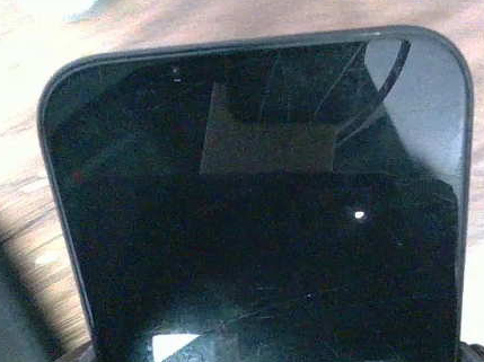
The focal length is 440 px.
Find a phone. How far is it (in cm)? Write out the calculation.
Location: (262, 193)
Edges: (71, 253), (463, 253)
Size in pixels = 463 - 71 = 392 px
Real size ≈ 7.1 cm
Depth = focal length · real size / size in pixels = 440 · 7.1 / 392 = 8.0 cm
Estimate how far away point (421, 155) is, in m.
0.07
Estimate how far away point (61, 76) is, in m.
0.07
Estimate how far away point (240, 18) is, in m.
0.12
